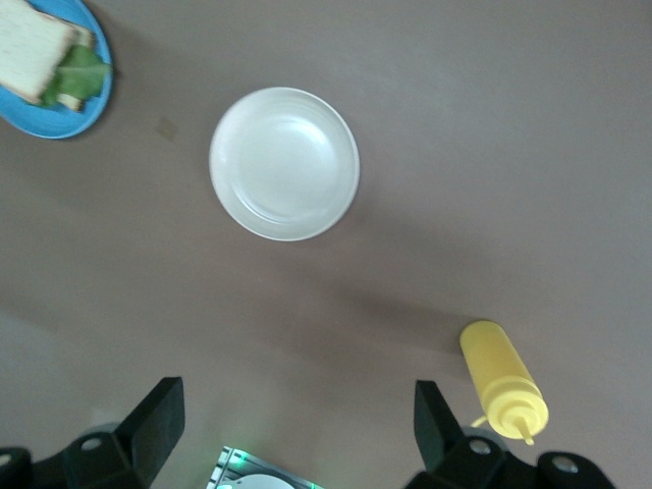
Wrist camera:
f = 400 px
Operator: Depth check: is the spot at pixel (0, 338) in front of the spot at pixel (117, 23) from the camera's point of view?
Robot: nope
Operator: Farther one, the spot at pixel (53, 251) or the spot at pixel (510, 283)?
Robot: the spot at pixel (53, 251)
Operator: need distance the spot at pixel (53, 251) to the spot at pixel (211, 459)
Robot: approximately 449 mm
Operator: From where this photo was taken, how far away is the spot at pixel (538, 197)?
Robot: approximately 507 mm
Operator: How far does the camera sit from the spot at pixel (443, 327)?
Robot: approximately 574 mm
